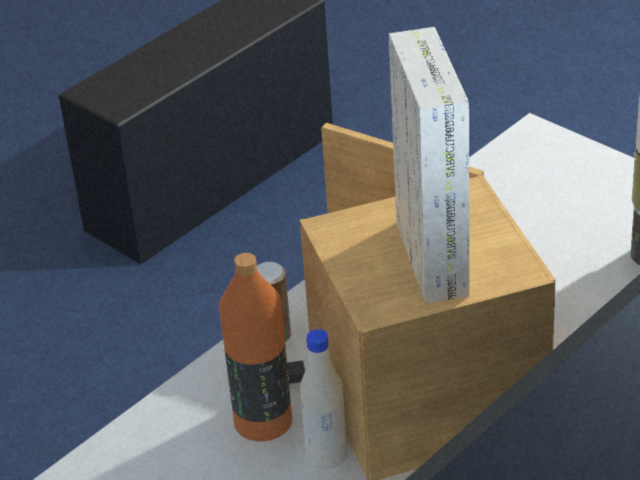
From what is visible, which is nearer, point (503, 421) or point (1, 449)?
point (503, 421)

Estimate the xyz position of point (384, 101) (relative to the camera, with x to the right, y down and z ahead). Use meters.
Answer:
(0.167, -0.359, 4.389)

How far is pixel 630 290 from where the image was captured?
1.933 metres

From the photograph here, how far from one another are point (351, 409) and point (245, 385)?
157 mm

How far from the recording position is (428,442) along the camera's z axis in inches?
94.95

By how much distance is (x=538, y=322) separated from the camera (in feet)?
7.673

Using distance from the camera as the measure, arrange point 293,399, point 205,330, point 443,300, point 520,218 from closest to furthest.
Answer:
1. point 443,300
2. point 293,399
3. point 520,218
4. point 205,330

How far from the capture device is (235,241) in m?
3.969

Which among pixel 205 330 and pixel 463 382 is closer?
pixel 463 382

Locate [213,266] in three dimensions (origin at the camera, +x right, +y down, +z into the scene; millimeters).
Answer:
(-245, 61, 3901)

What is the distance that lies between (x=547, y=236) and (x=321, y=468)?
25.13 inches

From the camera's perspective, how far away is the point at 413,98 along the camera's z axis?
2119mm

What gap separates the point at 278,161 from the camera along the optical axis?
4.155 meters

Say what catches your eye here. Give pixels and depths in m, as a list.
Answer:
- box (431, 163): 2.139 m

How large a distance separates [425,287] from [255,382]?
31.6 centimetres

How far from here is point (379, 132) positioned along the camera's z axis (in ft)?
14.046

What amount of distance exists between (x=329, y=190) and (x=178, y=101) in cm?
116.6

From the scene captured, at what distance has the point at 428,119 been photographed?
2.097m
